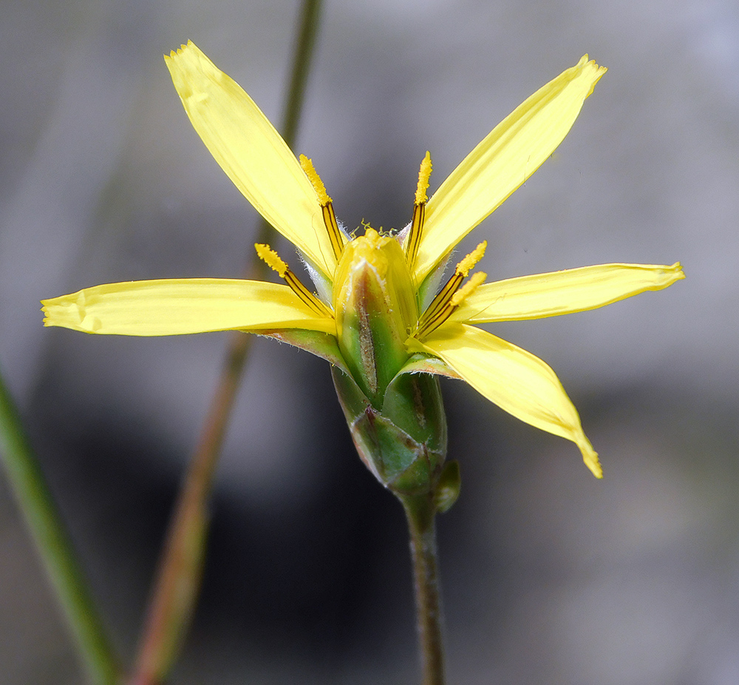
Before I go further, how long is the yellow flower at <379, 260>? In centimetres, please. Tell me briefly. A ruler laid along the yellow flower at <379, 260> would read about 2.5 centimetres.
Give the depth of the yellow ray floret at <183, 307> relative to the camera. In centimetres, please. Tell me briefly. In this image, the depth of the yellow ray floret at <183, 307> is roughly 3.9 centimetres.
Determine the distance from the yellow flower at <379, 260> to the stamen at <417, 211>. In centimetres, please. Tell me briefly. The Euclidean distance from the yellow flower at <379, 260> to the stamen at <417, 211> measures 0.4 centimetres.
